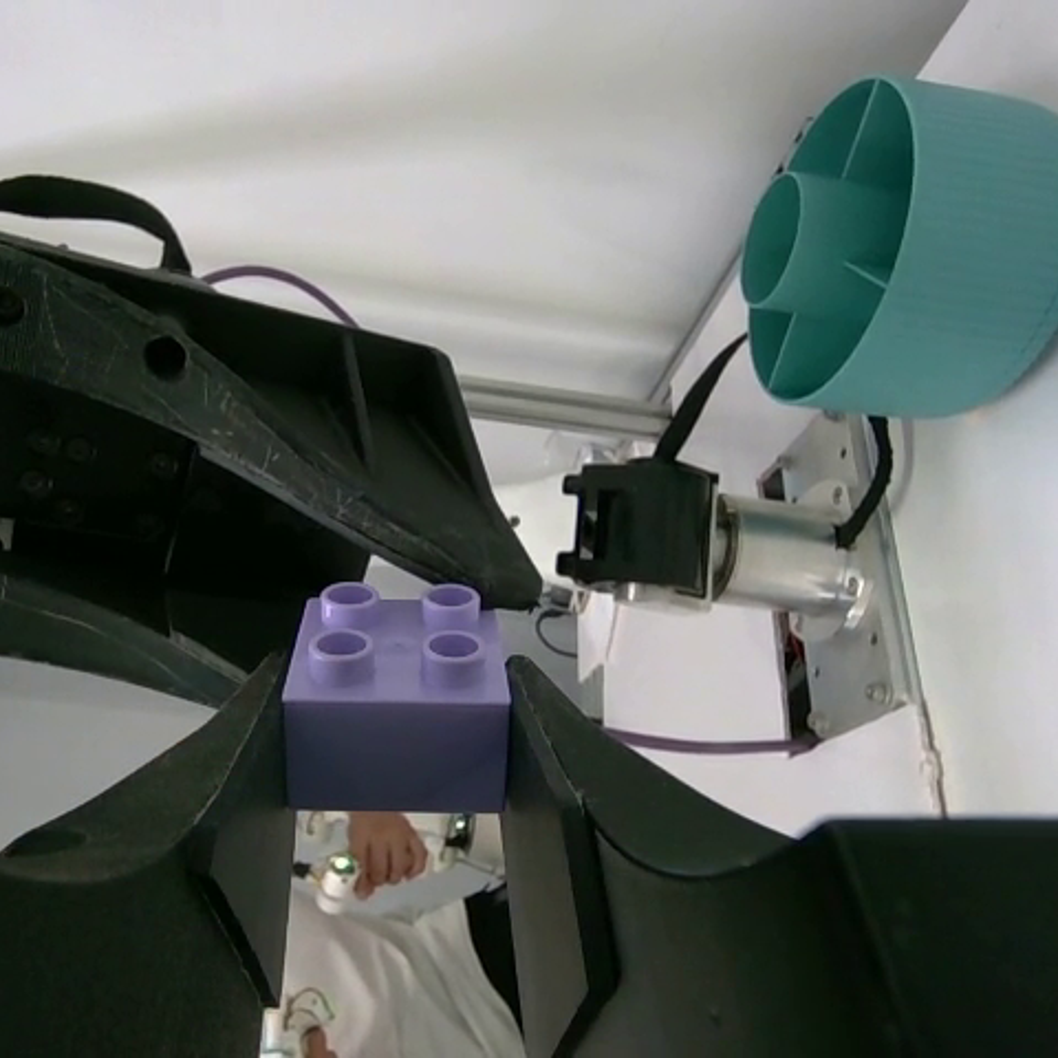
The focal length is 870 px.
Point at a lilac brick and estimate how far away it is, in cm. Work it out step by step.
Pixel: (397, 684)
Opposite edges: (283, 696), (510, 699)
Size in the image = √((510 - 283)² + (699 - 696)²) = 227 px
Real size ≈ 3.1 cm
Depth = focal length · real size / size in the image = 870 · 3.1 / 227 = 11.9 cm
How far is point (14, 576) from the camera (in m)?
0.183
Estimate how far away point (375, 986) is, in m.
1.065
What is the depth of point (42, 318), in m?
0.165
